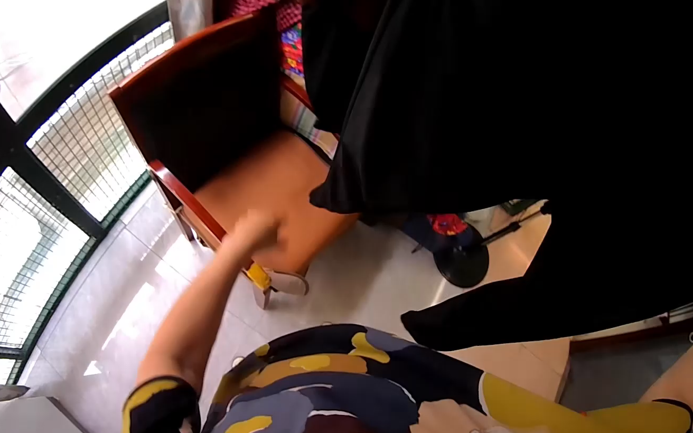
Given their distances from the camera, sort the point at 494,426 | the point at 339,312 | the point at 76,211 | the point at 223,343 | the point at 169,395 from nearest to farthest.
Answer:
the point at 494,426, the point at 169,395, the point at 76,211, the point at 223,343, the point at 339,312

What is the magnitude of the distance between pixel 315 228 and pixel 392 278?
680 mm

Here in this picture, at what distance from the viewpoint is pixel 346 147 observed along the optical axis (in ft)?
1.53

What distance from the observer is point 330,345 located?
521 mm

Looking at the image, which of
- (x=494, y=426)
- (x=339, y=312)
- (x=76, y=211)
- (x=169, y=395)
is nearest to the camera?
(x=494, y=426)

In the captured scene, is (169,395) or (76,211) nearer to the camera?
(169,395)

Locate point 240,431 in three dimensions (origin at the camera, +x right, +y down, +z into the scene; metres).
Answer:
(-0.080, 0.164, 0.200)

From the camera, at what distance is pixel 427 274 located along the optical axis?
160.7cm

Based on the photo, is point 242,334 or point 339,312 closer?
point 242,334

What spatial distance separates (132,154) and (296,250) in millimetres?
864

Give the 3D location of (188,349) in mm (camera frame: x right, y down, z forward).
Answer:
(-183, 151, 322)

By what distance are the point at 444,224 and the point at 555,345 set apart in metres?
1.21

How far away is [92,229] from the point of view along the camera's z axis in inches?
43.74

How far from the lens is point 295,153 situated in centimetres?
113.9

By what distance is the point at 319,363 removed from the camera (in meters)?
0.36

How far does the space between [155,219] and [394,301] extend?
1.22 meters

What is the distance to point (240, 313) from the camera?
1.27 meters

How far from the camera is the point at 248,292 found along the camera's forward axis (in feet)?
4.20

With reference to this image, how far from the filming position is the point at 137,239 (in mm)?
1281

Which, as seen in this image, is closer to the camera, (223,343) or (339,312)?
(223,343)

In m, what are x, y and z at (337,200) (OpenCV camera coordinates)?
(-0.018, -0.031, 0.621)

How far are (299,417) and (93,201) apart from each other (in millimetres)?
1348

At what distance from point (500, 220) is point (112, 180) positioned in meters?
2.07
